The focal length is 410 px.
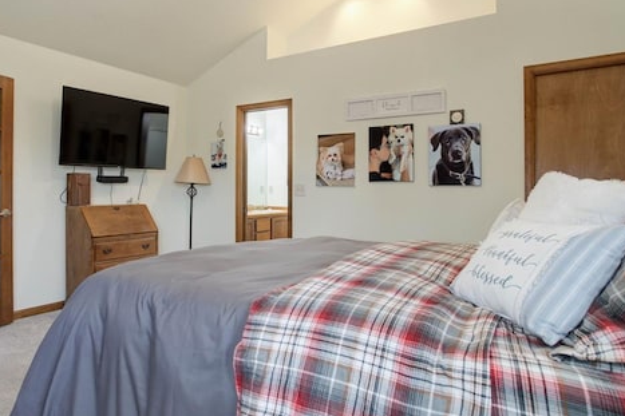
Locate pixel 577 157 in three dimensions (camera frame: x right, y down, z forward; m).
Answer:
(1.91, -0.38, 3.24)

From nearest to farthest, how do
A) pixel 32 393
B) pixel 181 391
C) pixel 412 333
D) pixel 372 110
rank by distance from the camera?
pixel 412 333 < pixel 181 391 < pixel 32 393 < pixel 372 110

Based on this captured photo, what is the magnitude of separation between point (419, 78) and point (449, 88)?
270mm

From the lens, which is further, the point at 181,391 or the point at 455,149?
the point at 455,149

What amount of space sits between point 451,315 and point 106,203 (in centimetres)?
382

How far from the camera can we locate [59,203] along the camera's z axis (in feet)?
11.8

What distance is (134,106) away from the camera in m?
4.01

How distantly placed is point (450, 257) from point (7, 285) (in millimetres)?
3331

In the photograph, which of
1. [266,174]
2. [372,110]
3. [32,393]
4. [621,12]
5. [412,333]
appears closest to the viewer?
[412,333]

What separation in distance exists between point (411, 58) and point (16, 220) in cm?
370

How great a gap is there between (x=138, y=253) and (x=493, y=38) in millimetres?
3594

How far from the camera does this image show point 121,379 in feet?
4.16

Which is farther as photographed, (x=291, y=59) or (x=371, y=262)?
(x=291, y=59)

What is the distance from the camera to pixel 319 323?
1.05 metres

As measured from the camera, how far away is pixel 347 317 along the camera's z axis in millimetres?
1049

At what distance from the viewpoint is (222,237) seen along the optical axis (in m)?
4.68

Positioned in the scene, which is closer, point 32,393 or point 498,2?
point 32,393

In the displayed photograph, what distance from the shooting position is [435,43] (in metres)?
3.59

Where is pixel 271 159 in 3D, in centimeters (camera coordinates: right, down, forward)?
(-68, -77, 651)

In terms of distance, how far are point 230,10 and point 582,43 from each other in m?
2.89

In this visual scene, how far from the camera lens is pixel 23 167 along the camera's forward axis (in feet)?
10.9

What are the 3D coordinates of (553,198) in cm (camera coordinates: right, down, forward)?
(83, -4, 155)

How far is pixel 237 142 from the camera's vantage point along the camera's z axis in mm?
4553
